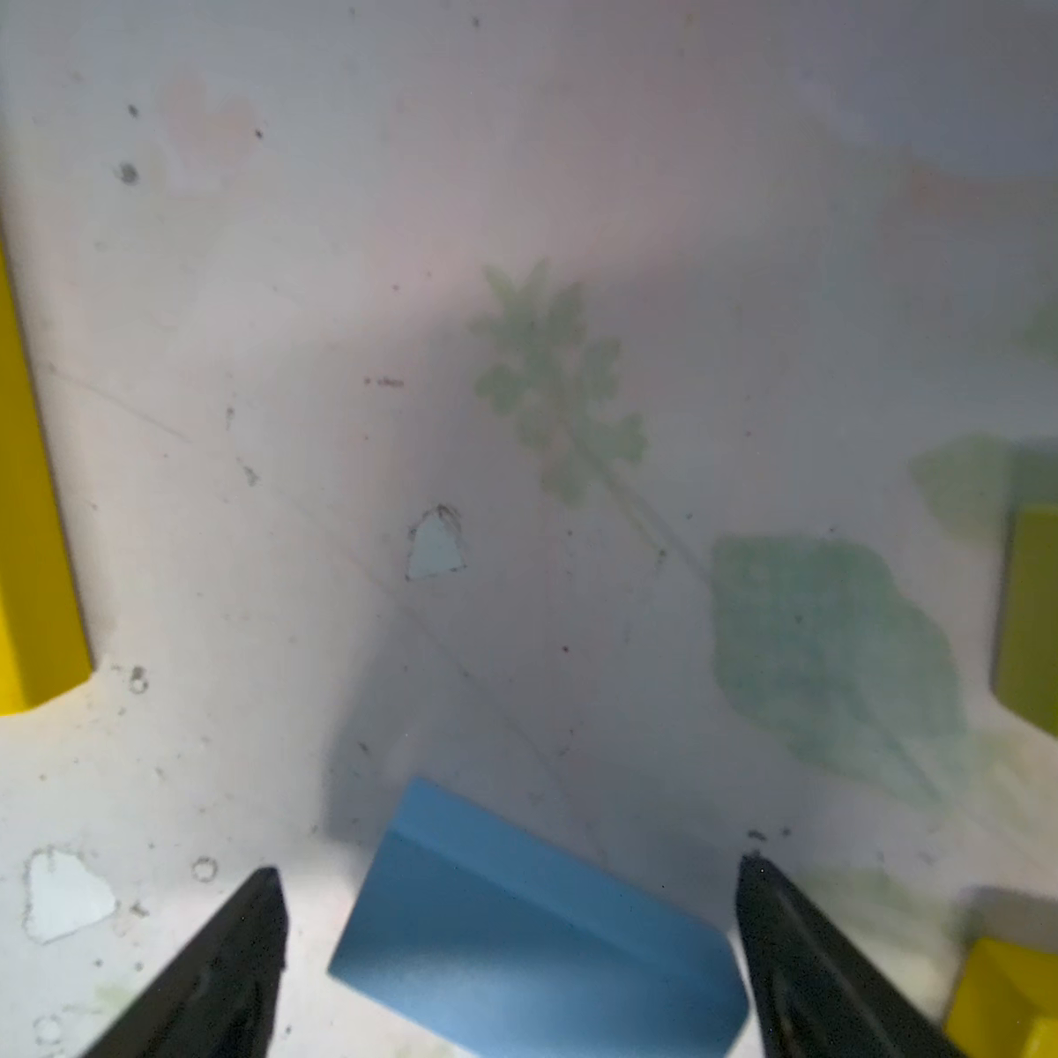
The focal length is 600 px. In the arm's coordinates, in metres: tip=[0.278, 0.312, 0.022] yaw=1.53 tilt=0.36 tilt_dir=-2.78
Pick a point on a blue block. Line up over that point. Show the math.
Blue block: at (521, 936)
Going straight down, the gripper lands at: (495, 882)
Error right in the image ≈ 0.004 m
Error up in the image ≈ -0.005 m
Image right, in the arm's axes = (cos(yaw), sin(yaw)) = (cos(1.53), sin(1.53)) = (0.041, 0.999)
Image up, in the arm's axes = (-sin(yaw), cos(yaw)) = (-0.999, 0.041)
Move = error right · image right + error up · image up = 0.004 · (0.041, 0.999) + (-0.005) · (-0.999, 0.041) = (0.005, 0.004) m
New position = tip + move = (0.278, 0.312) + (0.005, 0.004) = (0.283, 0.316) m
Distance to move = √(0.005² + 0.004²) = 0.006 m
Lined up before the move (within 0.02 m)? 0.006 < 0.02, so yes
